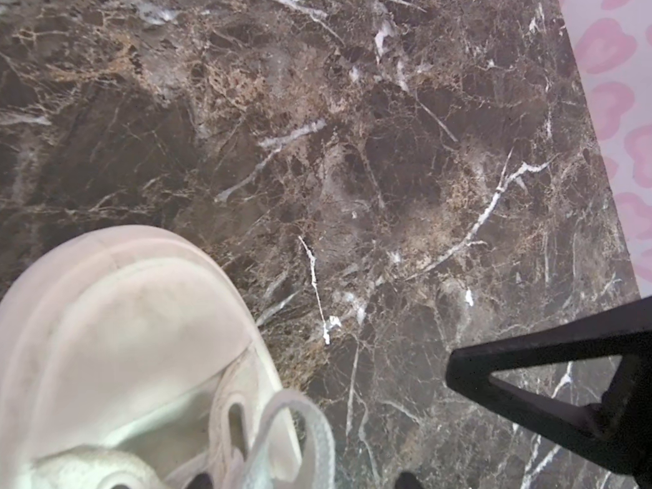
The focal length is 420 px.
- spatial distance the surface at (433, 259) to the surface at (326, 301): 4 in
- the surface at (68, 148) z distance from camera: 6 in
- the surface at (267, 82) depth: 9 in
